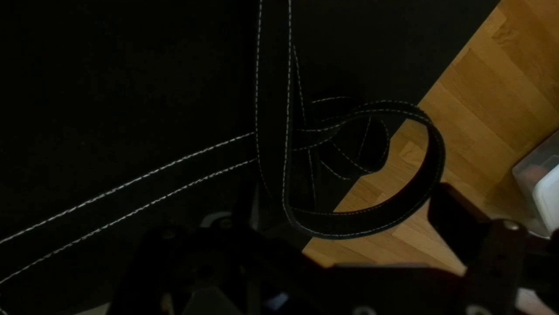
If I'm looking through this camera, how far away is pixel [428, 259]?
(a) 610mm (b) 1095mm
b

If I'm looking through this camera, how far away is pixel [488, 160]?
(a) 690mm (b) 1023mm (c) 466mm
b

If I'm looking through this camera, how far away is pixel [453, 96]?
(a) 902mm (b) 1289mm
a

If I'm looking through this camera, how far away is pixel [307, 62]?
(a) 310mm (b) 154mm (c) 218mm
a

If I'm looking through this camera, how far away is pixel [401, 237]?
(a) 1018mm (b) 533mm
a

